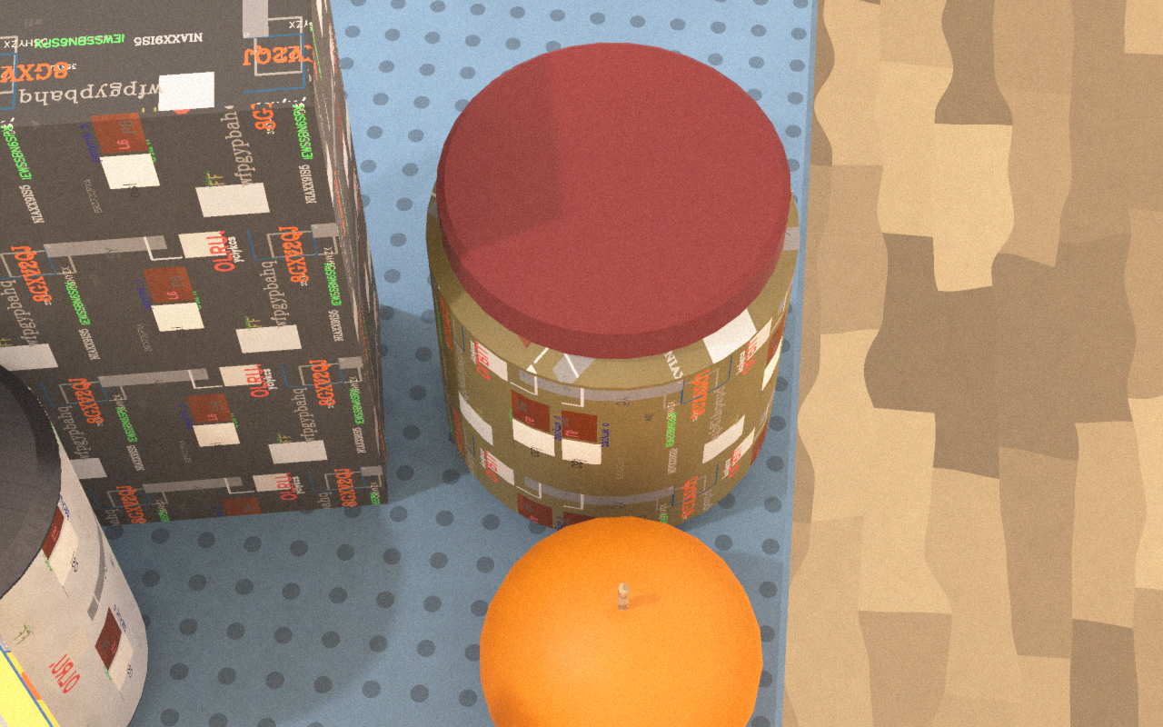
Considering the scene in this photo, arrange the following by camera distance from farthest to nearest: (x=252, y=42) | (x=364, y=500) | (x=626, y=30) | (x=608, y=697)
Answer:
(x=626, y=30)
(x=364, y=500)
(x=608, y=697)
(x=252, y=42)

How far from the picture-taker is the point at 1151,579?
140.5cm

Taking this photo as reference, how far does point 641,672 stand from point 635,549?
3.0cm

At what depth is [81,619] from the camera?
46.1 centimetres

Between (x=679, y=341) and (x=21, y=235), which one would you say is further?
(x=679, y=341)

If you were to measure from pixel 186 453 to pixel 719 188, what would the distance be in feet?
0.498

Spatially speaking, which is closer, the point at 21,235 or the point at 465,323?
the point at 21,235

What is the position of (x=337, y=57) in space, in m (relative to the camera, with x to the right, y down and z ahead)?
(-0.057, -0.072, 0.479)

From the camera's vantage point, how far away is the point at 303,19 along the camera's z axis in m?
0.407

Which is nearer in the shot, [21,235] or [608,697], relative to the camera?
[21,235]

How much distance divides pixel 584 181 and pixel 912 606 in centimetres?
97.2

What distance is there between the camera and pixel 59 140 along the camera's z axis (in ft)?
1.310

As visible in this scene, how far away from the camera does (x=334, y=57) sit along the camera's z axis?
0.469 m

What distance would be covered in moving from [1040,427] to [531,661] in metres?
1.053

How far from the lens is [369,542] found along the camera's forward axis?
544 mm

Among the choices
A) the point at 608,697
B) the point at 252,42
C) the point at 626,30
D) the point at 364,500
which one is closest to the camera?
the point at 252,42

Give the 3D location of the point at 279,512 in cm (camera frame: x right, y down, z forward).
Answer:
(-8.1, 4.0, 54.7)

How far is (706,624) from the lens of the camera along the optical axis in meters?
0.469

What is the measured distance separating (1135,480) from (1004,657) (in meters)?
0.171

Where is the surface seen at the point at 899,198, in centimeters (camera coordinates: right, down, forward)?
(24.4, -12.6, 156.4)

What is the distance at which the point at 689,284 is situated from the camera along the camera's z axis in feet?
1.504

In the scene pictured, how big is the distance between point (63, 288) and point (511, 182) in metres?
0.104

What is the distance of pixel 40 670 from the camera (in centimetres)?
45.4
